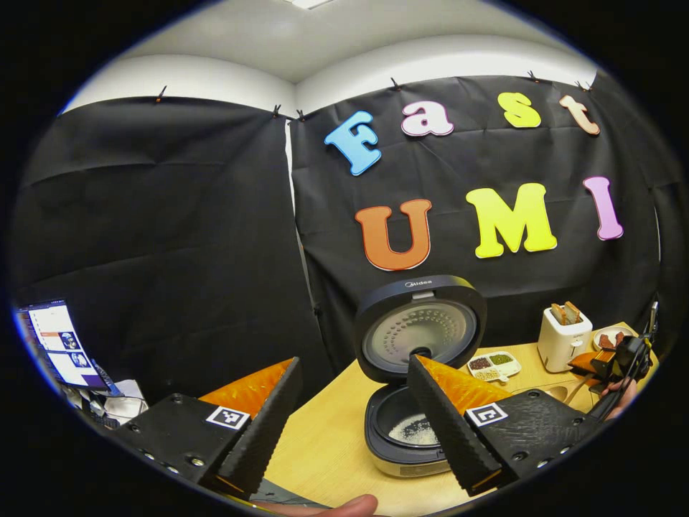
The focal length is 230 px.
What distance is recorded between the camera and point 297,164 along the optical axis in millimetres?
1021

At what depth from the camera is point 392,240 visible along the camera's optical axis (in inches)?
34.36

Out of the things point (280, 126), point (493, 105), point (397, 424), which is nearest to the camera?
point (397, 424)

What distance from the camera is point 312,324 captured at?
103.5 cm

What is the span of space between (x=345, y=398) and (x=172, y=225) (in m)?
0.805

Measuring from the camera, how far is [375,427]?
25.3 cm

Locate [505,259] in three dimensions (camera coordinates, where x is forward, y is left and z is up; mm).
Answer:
(660, -561, -4)

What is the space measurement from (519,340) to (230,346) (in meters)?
1.084

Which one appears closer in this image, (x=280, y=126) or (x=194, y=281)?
(x=194, y=281)

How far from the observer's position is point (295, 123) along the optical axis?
3.321 feet

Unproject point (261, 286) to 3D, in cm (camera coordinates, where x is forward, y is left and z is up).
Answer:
(87.0, 33.2, -12.4)

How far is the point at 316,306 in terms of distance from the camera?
1068 millimetres

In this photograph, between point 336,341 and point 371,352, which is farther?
point 336,341

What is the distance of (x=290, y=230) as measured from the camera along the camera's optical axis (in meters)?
1.004

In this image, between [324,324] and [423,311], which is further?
[324,324]

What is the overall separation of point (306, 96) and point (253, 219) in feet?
4.067

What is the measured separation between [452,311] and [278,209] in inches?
34.16

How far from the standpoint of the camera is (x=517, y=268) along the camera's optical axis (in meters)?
0.635

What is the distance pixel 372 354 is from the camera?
1.151 feet

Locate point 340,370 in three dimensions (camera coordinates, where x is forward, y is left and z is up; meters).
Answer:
(1.058, 0.029, -0.658)

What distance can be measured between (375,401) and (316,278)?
0.768 metres

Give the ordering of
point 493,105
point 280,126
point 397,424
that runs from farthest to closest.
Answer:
1. point 280,126
2. point 493,105
3. point 397,424

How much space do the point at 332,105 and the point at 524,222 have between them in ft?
3.480
